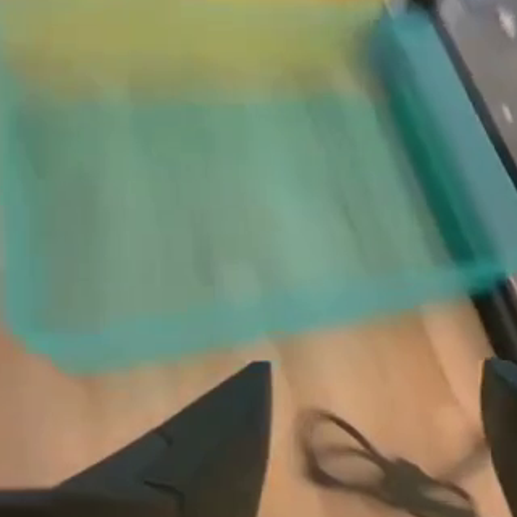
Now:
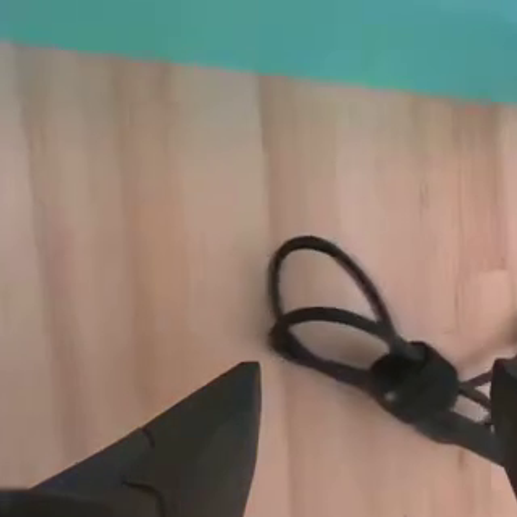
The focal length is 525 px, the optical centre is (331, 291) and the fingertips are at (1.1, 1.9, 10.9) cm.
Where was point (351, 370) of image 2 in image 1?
[365, 487]
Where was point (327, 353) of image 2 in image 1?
[347, 479]
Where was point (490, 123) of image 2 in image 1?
[418, 324]
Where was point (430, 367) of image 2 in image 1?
[402, 469]
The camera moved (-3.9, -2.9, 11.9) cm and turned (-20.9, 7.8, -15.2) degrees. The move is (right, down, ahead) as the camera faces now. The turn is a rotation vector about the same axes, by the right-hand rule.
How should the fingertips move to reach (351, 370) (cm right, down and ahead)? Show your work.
Match in image 1: (365, 487)
Lens distortion: small
Without the rotation = (365, 487) rotated by (20.9, -7.8, 15.2) degrees = (269, 282)
Parallax in y = 282 − 370 = -88 px
Pixels from centre = 282 − 291 = -9 px
Depth = (focal length × move down − pixels from centre × move ahead) / parallax = (525 × (-2.9) − (-9) × 11.9) / (-88) = (-1522.5 − (-107.1)) / (-88) = -1415.4 / (-88) = 16.1 cm
Right of the camera = (x − centre x) × depth / focal length = (351 − 331) × 16.1 / 525 = 0.6 cm
Down from the camera = (y − centre y) × depth / focal length = (370 − 291) × 16.1 / 525 = 2.4 cm
From the fingertips = (right, down, depth) − fingertips = (0.6, 2.4, 16.1) − (1.1, 1.9, 10.9) = (-0.5, 0.5, 5.2) cm
Would closing now pinch that exact spot? no
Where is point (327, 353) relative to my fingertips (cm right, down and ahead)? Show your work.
Match in image 1: (347, 479)
Lens distortion: small
Without the rotation = (347, 479) rotated by (20.9, -7.8, 15.2) degrees = (254, 271)
Parallax in y = 271 − 353 = -82 px
Pixels from centre = 271 − 291 = -20 px
Depth = (focal length × move down − pixels from centre × move ahead) / parallax = (525 × (-2.9) − (-20) × 11.9) / (-82) = (-1522.5 − (-238)) / (-82) = -1284.5 / (-82) = 15.7 cm
Right of the camera = (x − centre x) × depth / focal length = (327 − 331) × 15.7 / 525 = -0.1 cm
Down from the camera = (y − centre y) × depth / focal length = (353 − 291) × 15.7 / 525 = 1.9 cm
From the fingertips = (right, down, depth) − fingertips = (-0.1, 1.9, 15.7) − (1.1, 1.9, 10.9) = (-1.2, 0.0, 4.8) cm
Would closing now pinch that exact spot? no
